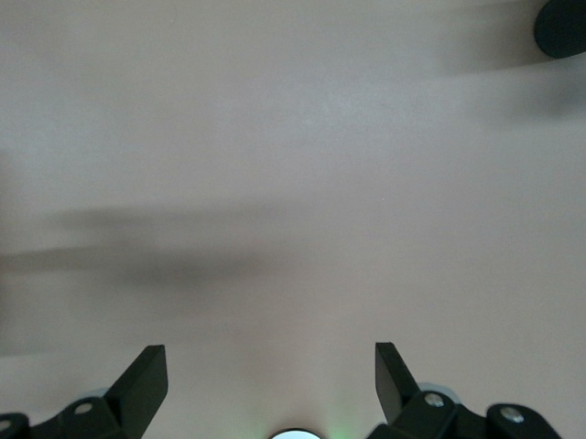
I want to know how far point x=287, y=60 is from the camera.
A. 57.7 cm
B. 21.9 cm
C. 35.5 cm
A
I want to know how far point x=408, y=219 is from the camera.
A. 35.6 cm
B. 11.5 cm
C. 62.8 cm
D. 20.2 cm
C
I want to know how far point x=236, y=349 is from the camera.
A. 68.0 cm
B. 46.3 cm
A
I want to know how far point x=545, y=381 is from the camera.
A. 97.3 cm
B. 49.0 cm
C. 69.0 cm
C
I want to know how far point x=136, y=306 is from the camera.
A. 130.8 cm
B. 66.5 cm
B
I want to know how far point x=359, y=398 is from the camera.
A. 25.7 cm
B. 70.0 cm
C. 42.4 cm
B
